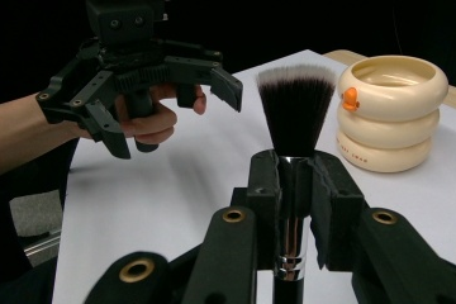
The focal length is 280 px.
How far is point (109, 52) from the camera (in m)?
0.223
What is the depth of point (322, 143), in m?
0.354
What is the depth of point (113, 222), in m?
0.298
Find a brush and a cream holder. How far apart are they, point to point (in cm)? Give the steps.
Brush: at (297, 86), depth ≈ 7.8 cm
Cream holder: at (389, 139), depth ≈ 26.5 cm
Offset in the image plane ≈ 11.1 cm
Depth offset = 26.5 - 7.8 = 18.7 cm
Straight-line distance = sqrt(offset in the image plane^2 + depth offset^2) = sqrt(11.1^2 + 18.7^2) = 21.7 cm
